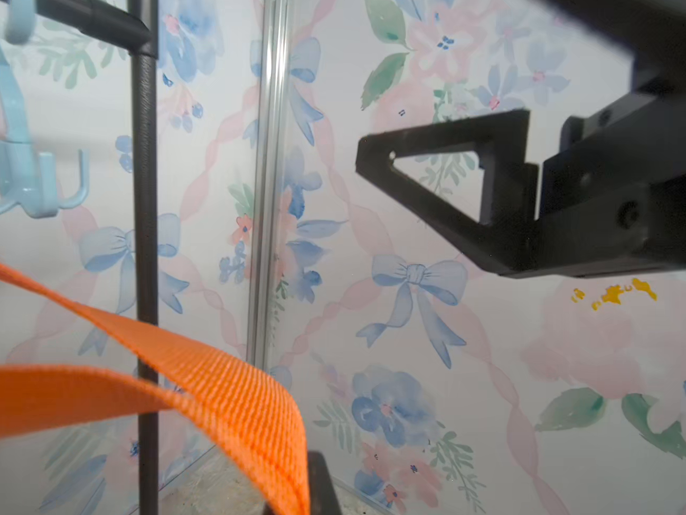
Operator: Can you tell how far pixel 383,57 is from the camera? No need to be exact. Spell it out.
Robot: five hundred twenty-five millimetres
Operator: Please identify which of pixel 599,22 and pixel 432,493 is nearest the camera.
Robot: pixel 599,22
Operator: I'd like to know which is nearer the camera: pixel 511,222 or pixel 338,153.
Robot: pixel 511,222
